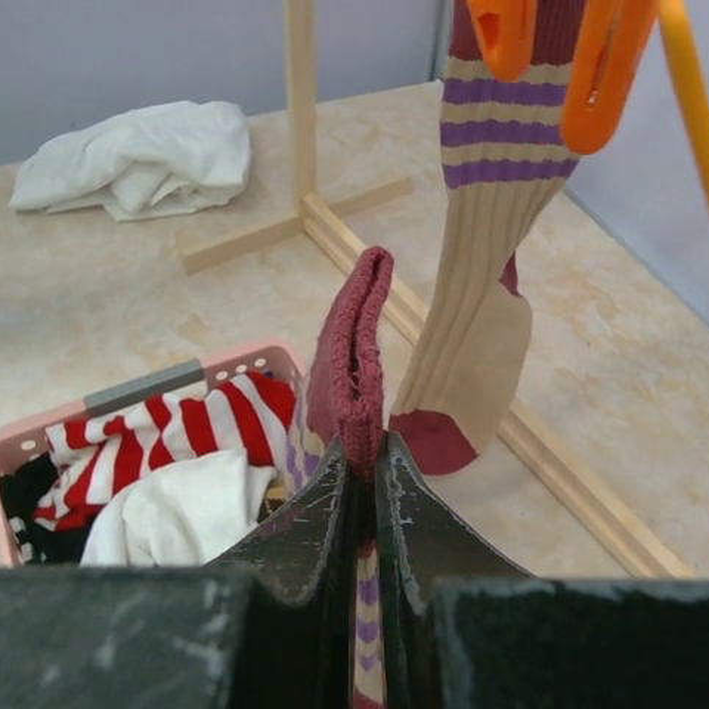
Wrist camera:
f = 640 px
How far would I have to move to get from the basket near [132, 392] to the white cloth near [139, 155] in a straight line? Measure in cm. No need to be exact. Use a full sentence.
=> Measured in 3D, the distance from the basket near [132, 392] to the white cloth near [139, 155] is 32 cm.
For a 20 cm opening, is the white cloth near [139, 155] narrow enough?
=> Yes
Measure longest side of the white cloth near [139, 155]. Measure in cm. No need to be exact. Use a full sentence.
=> From one end to the other, the white cloth near [139, 155] is roughly 25 cm.
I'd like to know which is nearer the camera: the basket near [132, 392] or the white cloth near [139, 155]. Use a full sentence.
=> In the depth comparison of the basket near [132, 392] and the white cloth near [139, 155], the closer one is the basket.
